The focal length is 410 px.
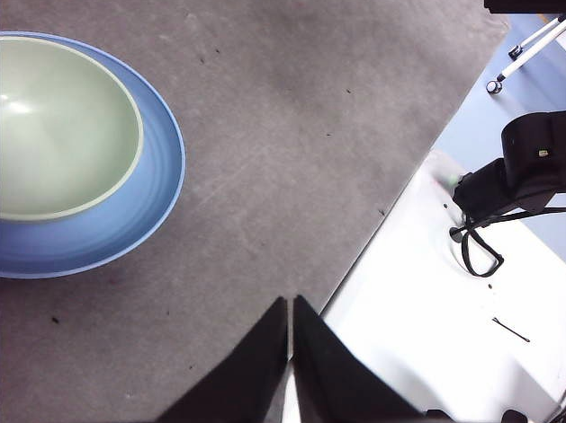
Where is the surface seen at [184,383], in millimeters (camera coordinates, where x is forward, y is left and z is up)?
(301, 71, -126)

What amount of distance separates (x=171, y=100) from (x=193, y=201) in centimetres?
10.4

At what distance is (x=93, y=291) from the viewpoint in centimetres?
29.9

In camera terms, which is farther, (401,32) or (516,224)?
(401,32)

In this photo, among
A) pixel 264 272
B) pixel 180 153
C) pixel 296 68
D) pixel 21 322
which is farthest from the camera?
pixel 296 68

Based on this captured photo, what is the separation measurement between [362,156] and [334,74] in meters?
0.116

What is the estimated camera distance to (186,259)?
338 millimetres

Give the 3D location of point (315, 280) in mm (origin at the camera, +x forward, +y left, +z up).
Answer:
(381, -30, -65)

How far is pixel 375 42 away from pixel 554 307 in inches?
16.60

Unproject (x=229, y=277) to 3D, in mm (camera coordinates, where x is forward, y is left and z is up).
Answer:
(347, 46, -56)

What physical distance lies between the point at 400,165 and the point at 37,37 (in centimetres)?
38.1

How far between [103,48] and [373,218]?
0.312 meters

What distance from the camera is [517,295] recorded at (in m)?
0.493

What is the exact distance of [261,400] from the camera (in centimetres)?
7.6

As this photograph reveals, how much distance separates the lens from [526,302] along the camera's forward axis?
0.494m

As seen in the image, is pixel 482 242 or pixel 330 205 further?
pixel 482 242

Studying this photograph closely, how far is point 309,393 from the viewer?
0.293 ft

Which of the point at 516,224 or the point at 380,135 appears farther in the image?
the point at 516,224

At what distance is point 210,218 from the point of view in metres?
0.360

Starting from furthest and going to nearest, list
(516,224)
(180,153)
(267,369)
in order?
(516,224)
(180,153)
(267,369)

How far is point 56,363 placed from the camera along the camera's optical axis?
0.895ft

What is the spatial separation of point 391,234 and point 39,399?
34.2 centimetres

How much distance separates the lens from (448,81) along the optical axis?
0.612 meters
